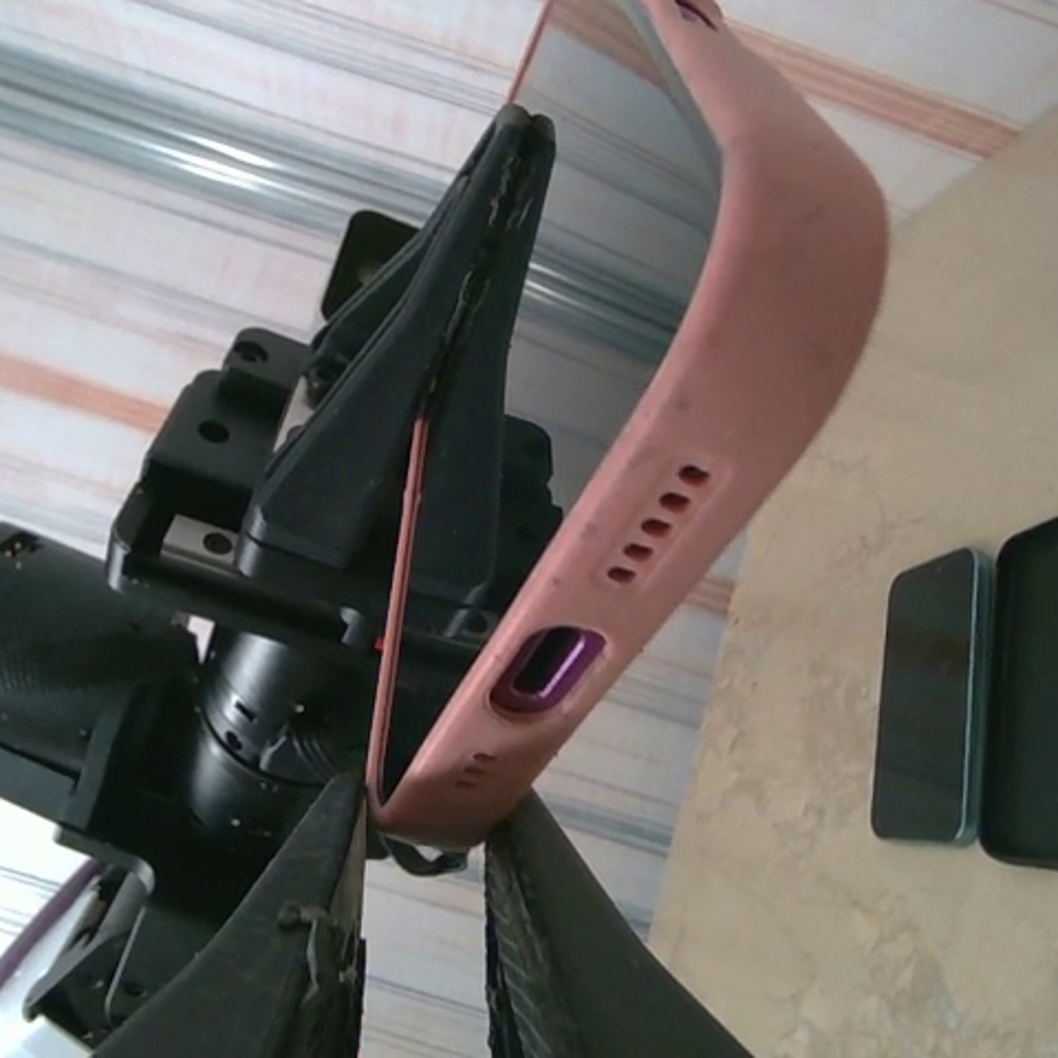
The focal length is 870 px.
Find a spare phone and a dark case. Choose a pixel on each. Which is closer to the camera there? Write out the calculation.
Spare phone: pixel (933, 695), depth ≈ 43.0 cm
Dark case: pixel (1056, 686), depth ≈ 36.5 cm
Depths: 36.5 < 43.0
Answer: dark case
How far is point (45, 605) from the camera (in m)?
0.25
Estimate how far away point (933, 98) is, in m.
0.52
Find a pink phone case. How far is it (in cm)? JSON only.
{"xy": [759, 309], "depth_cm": 5.3}
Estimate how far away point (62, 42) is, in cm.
73.8
